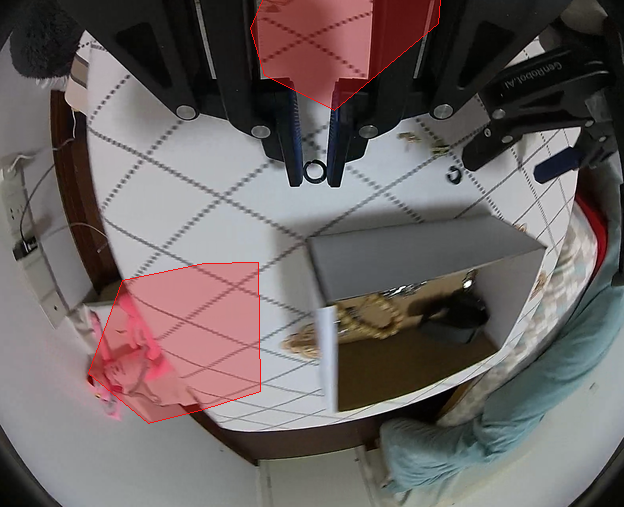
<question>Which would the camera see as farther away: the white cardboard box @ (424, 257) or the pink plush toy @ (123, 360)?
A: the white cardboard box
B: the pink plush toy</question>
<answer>B</answer>
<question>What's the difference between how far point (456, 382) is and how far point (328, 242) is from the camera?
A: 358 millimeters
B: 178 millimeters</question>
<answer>B</answer>
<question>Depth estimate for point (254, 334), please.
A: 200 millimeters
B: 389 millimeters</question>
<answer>A</answer>
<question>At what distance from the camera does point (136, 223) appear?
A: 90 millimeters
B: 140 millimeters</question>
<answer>B</answer>
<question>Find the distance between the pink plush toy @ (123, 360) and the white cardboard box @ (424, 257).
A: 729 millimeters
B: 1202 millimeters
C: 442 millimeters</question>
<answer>A</answer>
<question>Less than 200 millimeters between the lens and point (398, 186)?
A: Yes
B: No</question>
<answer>A</answer>
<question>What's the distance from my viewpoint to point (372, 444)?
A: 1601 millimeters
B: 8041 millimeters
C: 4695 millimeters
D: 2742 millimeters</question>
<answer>A</answer>
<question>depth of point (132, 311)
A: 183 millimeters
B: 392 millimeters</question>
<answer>B</answer>
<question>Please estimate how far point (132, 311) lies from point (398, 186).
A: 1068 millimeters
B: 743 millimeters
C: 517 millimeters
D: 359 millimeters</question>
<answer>C</answer>
